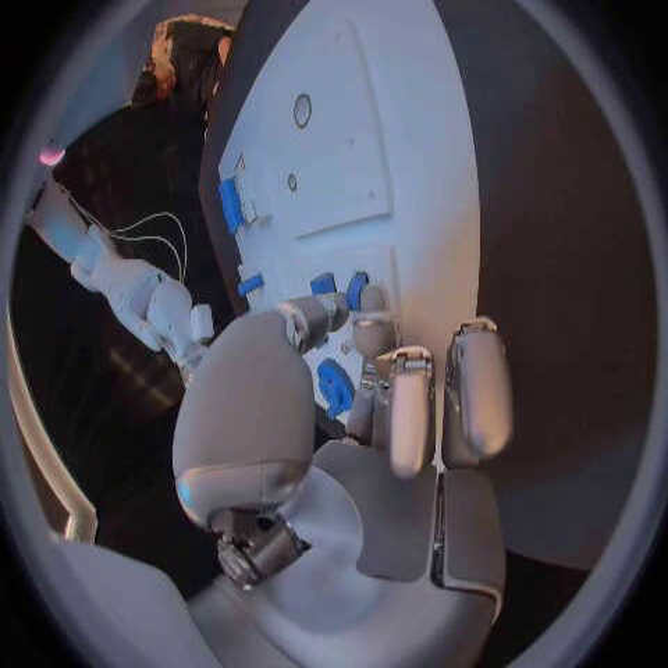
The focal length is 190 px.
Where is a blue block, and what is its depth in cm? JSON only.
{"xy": [228, 194], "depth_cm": 21.6}
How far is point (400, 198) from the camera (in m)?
0.10
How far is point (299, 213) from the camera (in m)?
0.15
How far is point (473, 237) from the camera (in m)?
0.08
